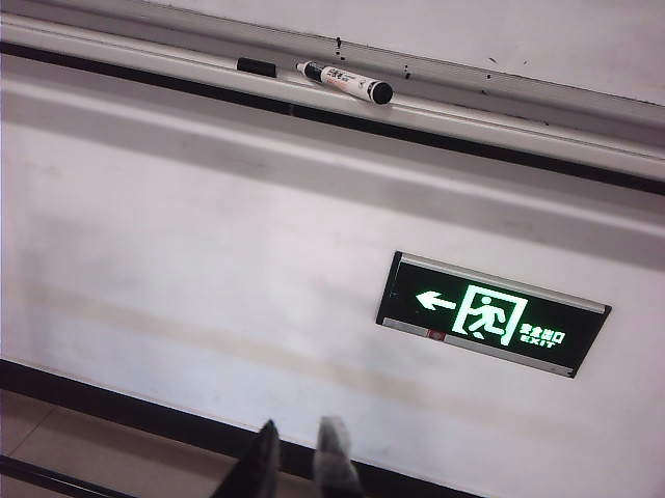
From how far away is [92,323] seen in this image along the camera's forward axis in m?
1.05

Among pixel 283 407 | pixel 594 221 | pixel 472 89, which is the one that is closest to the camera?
pixel 472 89

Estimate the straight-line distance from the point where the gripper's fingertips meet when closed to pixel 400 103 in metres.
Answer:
0.35

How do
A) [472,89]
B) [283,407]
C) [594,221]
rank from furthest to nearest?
[283,407] → [594,221] → [472,89]

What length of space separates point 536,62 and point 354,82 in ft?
0.56

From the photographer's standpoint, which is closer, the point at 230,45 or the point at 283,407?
the point at 230,45

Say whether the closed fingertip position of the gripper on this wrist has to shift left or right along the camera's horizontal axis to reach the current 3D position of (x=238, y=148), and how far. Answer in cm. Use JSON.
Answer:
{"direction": "left", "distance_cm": 16.5}

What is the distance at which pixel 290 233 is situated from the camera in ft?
2.88

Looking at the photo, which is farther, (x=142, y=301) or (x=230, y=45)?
(x=142, y=301)

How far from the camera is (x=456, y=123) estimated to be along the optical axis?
36.5cm

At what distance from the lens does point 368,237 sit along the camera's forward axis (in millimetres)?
856

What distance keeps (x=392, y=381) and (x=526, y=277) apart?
350mm

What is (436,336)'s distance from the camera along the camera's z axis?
919 millimetres

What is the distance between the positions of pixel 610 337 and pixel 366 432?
0.54 metres

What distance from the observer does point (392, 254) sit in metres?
0.86

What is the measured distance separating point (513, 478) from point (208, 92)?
3.425 ft

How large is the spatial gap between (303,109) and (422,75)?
110mm

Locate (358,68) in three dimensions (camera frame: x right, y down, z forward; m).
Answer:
(0.019, -0.162, 0.428)

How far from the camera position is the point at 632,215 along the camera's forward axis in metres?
0.76

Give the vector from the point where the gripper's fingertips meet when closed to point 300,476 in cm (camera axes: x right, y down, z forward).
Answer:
(-8.3, 52.3, 106.2)

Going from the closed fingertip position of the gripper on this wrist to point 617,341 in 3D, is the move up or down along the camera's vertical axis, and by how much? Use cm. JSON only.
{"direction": "down", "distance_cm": 13.5}

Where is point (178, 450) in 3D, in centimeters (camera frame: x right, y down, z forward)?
(-37.7, 47.9, 111.8)

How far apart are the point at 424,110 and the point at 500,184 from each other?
17.81 inches

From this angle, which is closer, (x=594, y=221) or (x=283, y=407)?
(x=594, y=221)

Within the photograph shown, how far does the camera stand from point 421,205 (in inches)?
32.03

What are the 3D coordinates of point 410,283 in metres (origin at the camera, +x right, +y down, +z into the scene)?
(0.135, 0.068, 0.877)

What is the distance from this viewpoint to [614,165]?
0.37 metres
